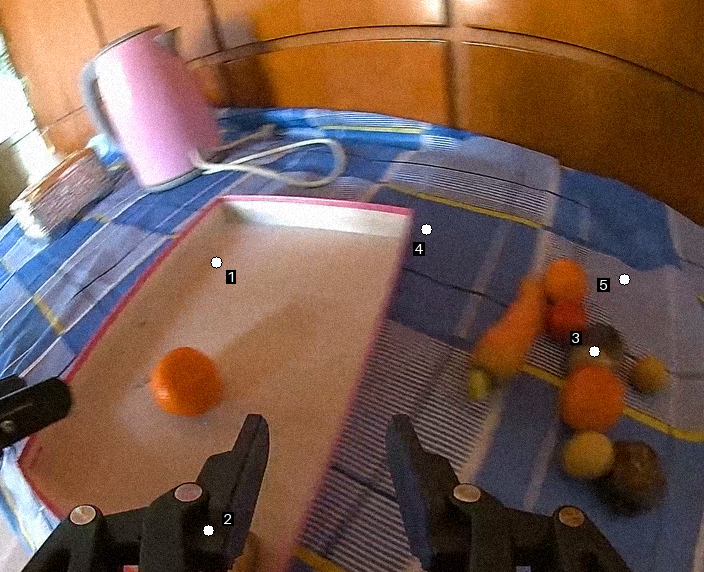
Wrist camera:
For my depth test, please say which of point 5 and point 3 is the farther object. Of point 5 and point 3, the one sitting further away is point 5.
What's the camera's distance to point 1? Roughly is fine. Point 1 has a depth from the camera of 12 inches.
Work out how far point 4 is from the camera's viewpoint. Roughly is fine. The range from the camera to point 4 is 12 inches.
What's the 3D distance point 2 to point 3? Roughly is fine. From point 2 to point 3 it is 8 inches.
